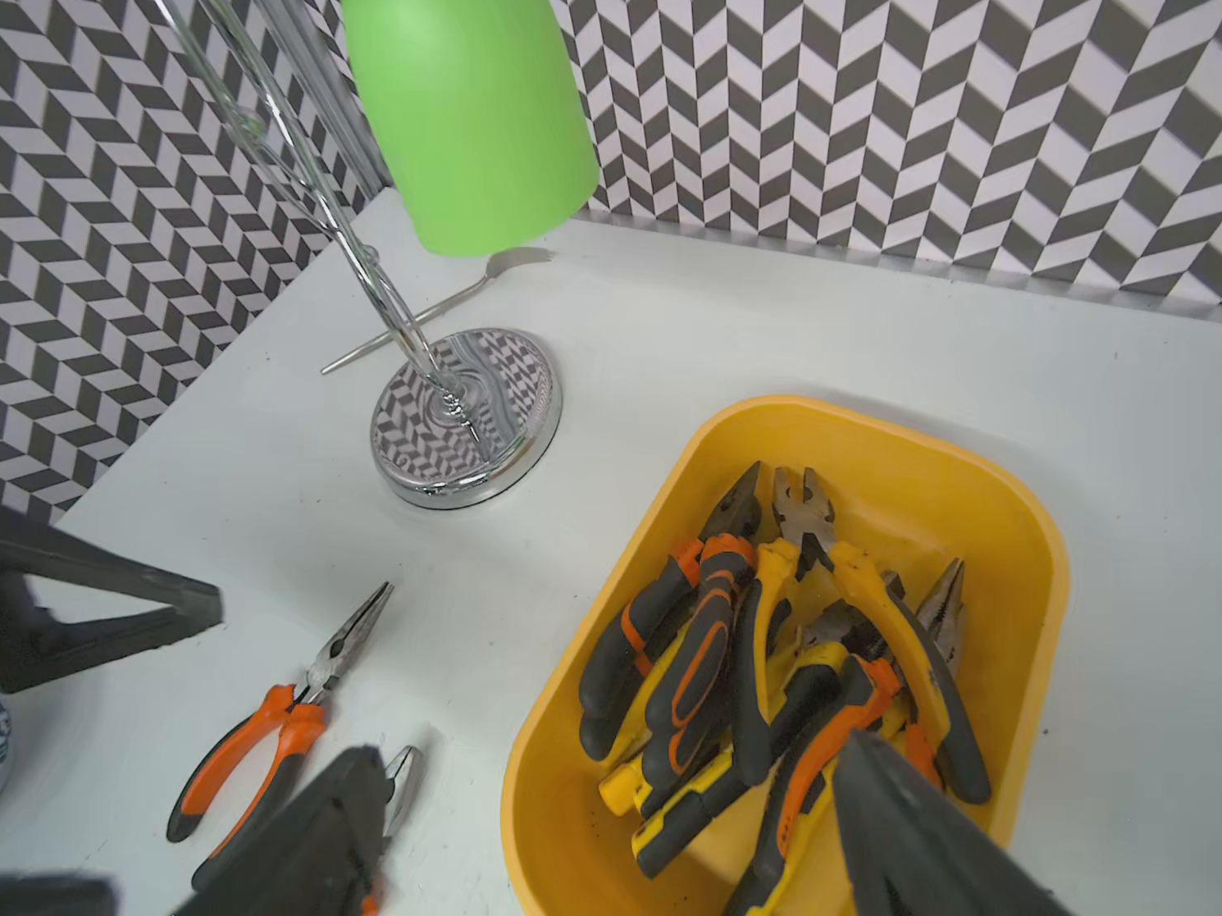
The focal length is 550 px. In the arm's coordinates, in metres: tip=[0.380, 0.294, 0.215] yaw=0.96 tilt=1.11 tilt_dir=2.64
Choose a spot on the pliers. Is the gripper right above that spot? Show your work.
Pliers: pixel (296, 713)
Going straight down, the gripper lands at: (658, 826)
Gap right in the picture ≈ -0.204 m
Gap up in the picture ≈ 0.054 m
Picture right, in the arm's axes = (cos(yaw), sin(yaw)) = (cos(0.96), sin(0.96)) = (0.574, 0.819)
Picture up, in the arm's axes = (-sin(yaw), cos(yaw)) = (-0.819, 0.574)
Move = gap right × picture right + gap up × picture up = -0.204 × (0.574, 0.819) + 0.054 × (-0.819, 0.574) = (-0.161, -0.136) m
Goal = tip + move = (0.380, 0.294) + (-0.161, -0.136) = (0.219, 0.158) m
Distance to move = √((-0.161)² + (-0.136)²) = 0.211 m
Lined up (within 0.02 m)? 0.211 ≥ 0.02, so no
